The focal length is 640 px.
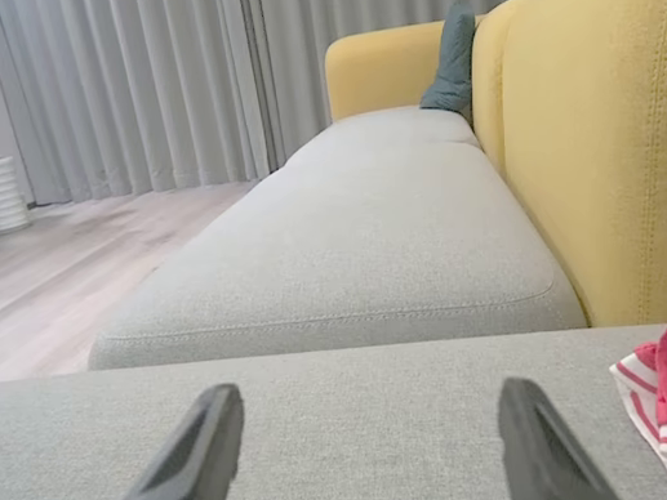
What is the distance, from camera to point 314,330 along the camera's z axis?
665 millimetres

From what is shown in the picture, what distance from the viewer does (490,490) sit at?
0.276 metres

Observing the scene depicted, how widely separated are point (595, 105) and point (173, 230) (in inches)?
98.41

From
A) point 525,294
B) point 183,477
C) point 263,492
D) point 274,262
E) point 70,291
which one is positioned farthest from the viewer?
point 70,291

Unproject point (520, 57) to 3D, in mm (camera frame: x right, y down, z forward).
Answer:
(340, -345, 1201)

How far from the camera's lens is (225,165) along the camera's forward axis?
406.9 centimetres

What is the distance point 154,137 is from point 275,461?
396.9 cm

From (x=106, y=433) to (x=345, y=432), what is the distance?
0.518 feet

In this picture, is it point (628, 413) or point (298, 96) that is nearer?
point (628, 413)

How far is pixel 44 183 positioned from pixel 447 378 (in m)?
4.313

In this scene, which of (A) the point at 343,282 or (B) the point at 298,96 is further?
(B) the point at 298,96

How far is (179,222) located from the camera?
3.041 m

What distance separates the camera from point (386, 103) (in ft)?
9.584

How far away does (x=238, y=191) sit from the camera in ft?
12.223

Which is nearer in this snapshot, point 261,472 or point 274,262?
point 261,472

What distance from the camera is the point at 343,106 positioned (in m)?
3.017

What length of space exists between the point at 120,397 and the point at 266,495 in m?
0.197

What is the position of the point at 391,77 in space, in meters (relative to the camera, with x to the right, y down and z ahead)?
(0.254, -0.731, 2.879)

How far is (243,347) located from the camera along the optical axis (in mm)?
675

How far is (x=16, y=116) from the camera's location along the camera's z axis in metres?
4.122

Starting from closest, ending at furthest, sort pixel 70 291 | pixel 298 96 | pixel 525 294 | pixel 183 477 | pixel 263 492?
1. pixel 183 477
2. pixel 263 492
3. pixel 525 294
4. pixel 70 291
5. pixel 298 96

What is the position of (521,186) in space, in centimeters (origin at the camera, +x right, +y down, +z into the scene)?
(35.4, -11.8, 121.3)

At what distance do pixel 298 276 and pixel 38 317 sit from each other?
1508 millimetres
